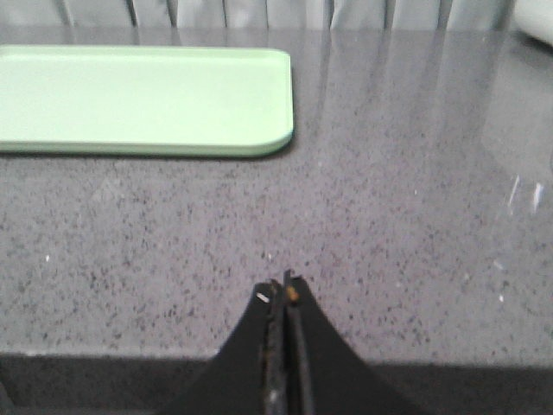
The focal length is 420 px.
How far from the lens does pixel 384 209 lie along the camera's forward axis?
0.858 feet

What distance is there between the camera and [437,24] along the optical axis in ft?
2.296

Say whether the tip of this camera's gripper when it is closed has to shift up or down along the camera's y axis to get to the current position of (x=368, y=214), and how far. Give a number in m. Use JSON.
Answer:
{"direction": "up", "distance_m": 0.022}

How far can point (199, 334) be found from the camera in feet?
0.599

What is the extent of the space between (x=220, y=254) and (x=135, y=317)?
5.4 cm

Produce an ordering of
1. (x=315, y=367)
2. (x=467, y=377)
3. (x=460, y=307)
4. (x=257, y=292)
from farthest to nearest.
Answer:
(x=460, y=307), (x=467, y=377), (x=257, y=292), (x=315, y=367)

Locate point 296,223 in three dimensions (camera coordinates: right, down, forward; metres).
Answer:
(0.013, 0.015, 0.249)

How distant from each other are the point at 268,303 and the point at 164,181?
20.6 cm

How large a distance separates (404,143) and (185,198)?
180 millimetres

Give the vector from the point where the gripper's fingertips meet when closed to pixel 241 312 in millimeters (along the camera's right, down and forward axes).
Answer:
(-18, 20, 76)

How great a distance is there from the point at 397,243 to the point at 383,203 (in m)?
0.039

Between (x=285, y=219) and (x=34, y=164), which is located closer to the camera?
(x=285, y=219)

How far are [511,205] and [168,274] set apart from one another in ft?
0.691

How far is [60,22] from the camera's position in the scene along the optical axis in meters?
0.715

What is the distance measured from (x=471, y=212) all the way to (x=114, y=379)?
21.4cm

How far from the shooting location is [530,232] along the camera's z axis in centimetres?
24.4

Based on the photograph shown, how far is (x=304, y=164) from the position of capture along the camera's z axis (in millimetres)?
310

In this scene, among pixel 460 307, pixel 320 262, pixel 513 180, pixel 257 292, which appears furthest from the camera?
pixel 513 180

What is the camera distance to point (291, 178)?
11.55 inches

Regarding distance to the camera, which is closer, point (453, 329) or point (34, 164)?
point (453, 329)

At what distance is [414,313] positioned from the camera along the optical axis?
193mm

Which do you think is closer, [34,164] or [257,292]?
[257,292]

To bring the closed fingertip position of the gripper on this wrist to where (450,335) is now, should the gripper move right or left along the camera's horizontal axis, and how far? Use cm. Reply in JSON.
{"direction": "right", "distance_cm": 7.2}

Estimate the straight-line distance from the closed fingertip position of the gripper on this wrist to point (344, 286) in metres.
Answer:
0.095

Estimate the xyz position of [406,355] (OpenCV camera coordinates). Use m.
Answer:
(0.054, 0.064, 0.174)

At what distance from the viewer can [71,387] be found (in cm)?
18.1

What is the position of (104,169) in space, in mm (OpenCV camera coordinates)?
(-120, -20, 302)
